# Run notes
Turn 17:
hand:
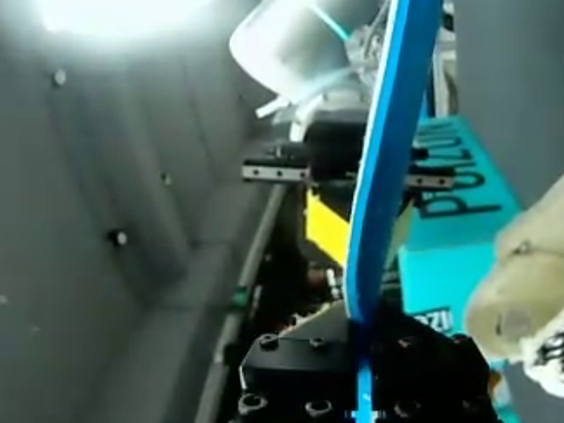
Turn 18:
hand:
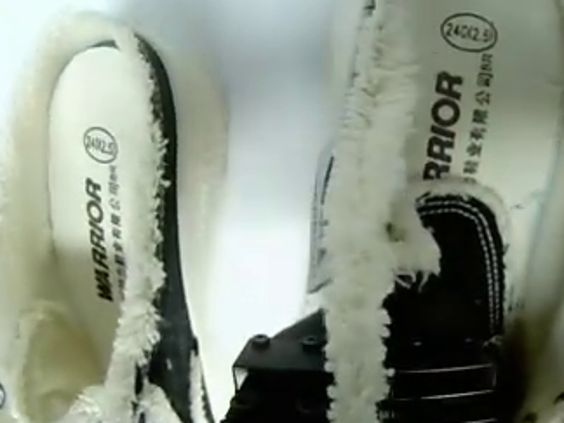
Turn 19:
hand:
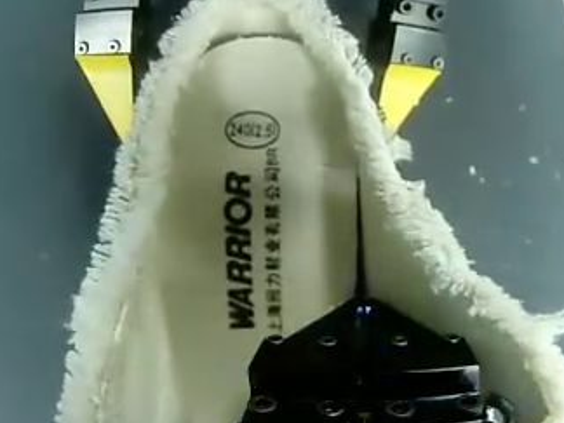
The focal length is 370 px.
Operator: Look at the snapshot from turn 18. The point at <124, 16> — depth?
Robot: 13 centimetres
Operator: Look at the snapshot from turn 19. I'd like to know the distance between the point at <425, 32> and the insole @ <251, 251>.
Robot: 9 centimetres
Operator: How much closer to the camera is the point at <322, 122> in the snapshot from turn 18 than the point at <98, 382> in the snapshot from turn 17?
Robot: 249 centimetres
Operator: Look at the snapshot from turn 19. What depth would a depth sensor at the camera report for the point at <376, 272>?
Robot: 11 centimetres
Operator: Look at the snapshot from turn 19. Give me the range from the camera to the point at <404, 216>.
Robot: 9 centimetres
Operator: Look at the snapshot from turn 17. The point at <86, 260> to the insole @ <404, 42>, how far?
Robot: 311 centimetres
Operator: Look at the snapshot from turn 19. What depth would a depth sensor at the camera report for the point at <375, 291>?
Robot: 11 centimetres
